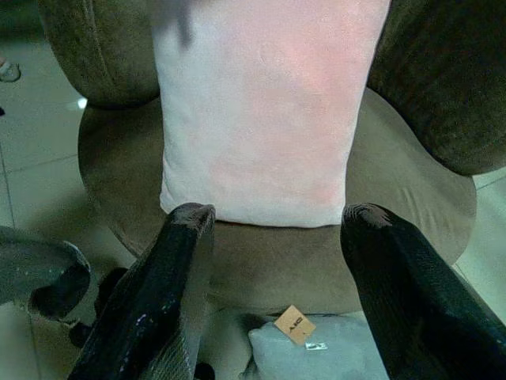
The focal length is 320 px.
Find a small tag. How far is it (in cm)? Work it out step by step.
Pixel: (296, 323)
Endpoints: (282, 313), (307, 336)
Size in the image = sqrt((307 - 282)^2 + (336 - 313)^2) = 34 px
True size ≈ 4.4 cm
Distance from the camera = focal length * true size / size in the image = 320 * 4.4 / 34 = 41.4 cm
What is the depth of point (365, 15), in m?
0.280
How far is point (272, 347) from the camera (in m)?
0.426
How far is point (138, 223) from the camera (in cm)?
46.5
